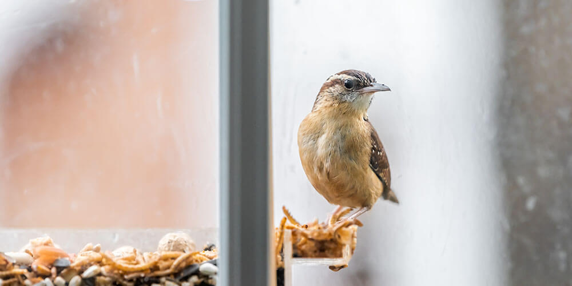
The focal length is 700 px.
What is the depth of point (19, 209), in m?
0.363
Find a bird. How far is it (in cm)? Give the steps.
Pixel: (345, 145)
Edges: (337, 72), (353, 219)
Apparent size = sqrt((353 - 337)^2 + (219 - 72)^2) = 148 px
True size: about 8.3 cm
Distance from the camera = focal length * true size / apparent size = 700 * 8.3 / 148 = 39.3 cm
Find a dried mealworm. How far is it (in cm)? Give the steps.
Pixel: (127, 266)
Edges: (103, 257), (151, 266)
Apparent size = sqrt((151 - 103)^2 + (266 - 257)^2) = 49 px
True size: about 2.4 cm
Distance from the camera = focal length * true size / apparent size = 700 * 2.4 / 49 = 34.3 cm
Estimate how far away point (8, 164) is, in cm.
36.6
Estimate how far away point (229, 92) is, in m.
0.346
